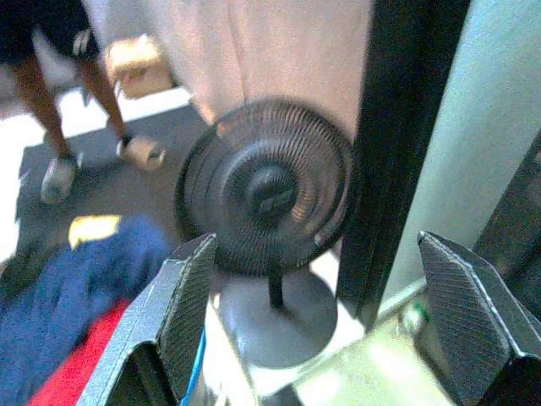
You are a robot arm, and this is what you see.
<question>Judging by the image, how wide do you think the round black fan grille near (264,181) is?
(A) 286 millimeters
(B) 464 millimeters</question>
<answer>A</answer>
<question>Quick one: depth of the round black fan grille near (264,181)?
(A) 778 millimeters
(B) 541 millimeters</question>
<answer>B</answer>
